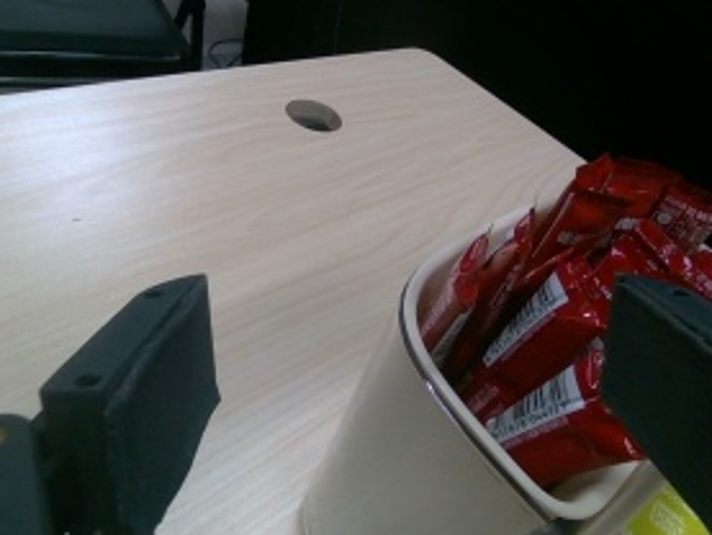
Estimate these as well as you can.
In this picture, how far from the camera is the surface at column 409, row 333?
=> It's 14.5 centimeters away.
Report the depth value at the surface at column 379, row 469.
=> It's roughly 16.8 centimeters from the lens.
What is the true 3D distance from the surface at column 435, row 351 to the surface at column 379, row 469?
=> Approximately 4.5 centimeters.
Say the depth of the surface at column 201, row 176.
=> Roughly 37.8 centimeters.
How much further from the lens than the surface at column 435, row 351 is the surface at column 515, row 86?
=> About 89.8 centimeters.
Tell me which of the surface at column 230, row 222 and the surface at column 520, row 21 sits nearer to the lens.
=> The surface at column 230, row 222 sits closer.
